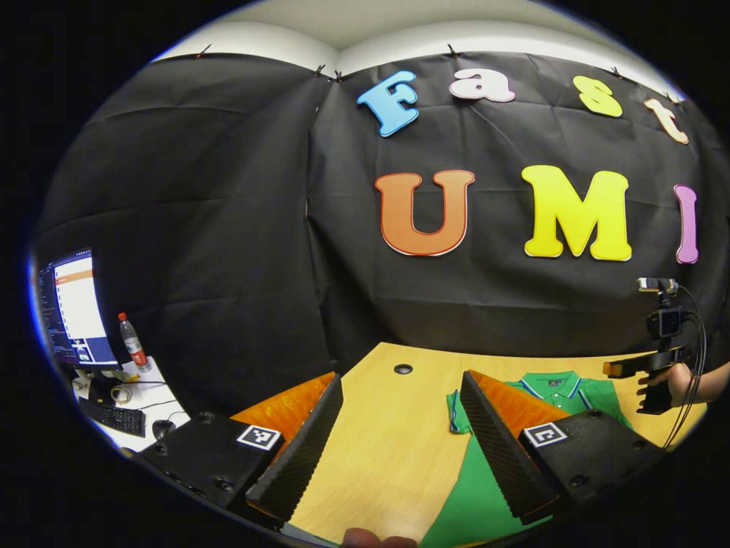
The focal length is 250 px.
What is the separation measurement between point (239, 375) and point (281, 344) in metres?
0.199

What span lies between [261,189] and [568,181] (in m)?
0.948

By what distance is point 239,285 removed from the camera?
67.9 cm

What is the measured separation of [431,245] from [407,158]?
13.74 inches

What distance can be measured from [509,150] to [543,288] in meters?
0.486

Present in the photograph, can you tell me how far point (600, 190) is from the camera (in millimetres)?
406

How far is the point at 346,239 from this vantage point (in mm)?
805

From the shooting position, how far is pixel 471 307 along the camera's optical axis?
0.657 metres

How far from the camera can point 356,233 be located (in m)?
0.801

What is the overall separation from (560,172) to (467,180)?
0.977 feet

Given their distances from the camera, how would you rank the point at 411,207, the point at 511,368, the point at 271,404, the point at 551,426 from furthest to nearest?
the point at 411,207 > the point at 511,368 > the point at 271,404 > the point at 551,426

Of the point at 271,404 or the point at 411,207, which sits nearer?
the point at 271,404

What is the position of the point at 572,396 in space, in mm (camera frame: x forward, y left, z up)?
(341, -468, -332)

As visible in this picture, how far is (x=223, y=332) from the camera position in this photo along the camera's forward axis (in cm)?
63.8

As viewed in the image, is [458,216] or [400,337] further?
[400,337]

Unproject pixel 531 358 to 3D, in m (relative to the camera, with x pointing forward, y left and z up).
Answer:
(0.568, -0.495, -0.294)

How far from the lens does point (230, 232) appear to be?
2.157 feet

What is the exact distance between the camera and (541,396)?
0.382m

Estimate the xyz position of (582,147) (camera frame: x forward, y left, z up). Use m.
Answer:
(0.411, -0.629, 0.456)

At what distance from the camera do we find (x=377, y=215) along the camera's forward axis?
80.1 centimetres

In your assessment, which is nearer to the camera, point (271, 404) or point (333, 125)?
point (271, 404)

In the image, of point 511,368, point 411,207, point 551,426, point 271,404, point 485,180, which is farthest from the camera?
point 411,207

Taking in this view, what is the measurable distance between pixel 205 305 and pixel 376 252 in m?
0.580
